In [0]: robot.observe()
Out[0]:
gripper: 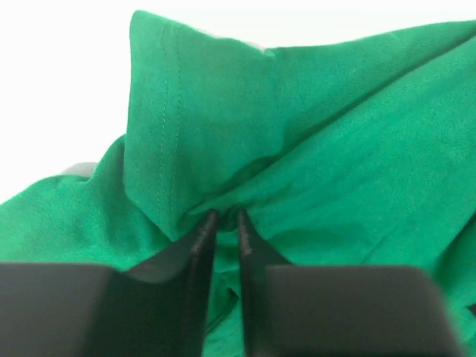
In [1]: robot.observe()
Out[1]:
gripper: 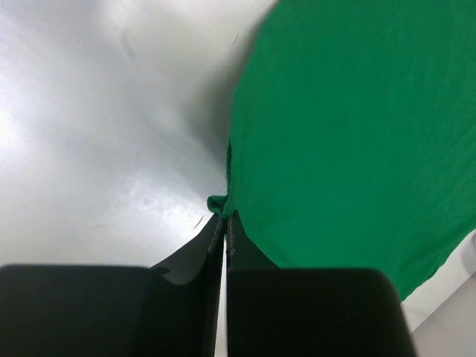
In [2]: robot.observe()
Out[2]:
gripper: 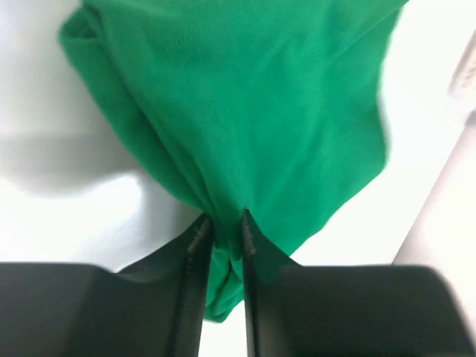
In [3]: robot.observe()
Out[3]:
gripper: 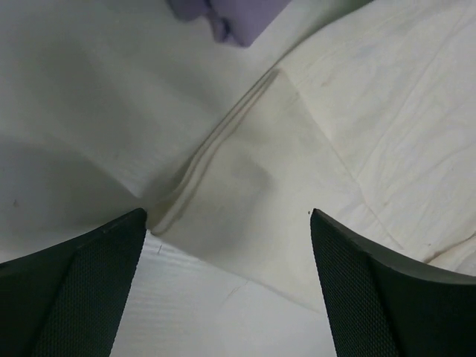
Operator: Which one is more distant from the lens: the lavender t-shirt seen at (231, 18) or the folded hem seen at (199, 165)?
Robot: It's the folded hem.
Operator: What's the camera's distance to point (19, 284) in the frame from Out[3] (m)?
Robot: 0.06 m or so.
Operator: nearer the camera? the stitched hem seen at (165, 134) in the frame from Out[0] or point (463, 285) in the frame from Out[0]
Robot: The stitched hem seen at (165, 134) in the frame from Out[0] is closest.
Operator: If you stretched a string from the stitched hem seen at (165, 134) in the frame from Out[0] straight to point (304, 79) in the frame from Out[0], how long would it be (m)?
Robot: Around 0.07 m, point to point.
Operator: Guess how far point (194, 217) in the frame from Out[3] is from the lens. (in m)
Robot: 0.17 m from the camera.
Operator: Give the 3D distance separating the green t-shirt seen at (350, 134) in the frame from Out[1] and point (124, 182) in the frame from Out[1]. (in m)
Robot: Looks like 0.19 m.
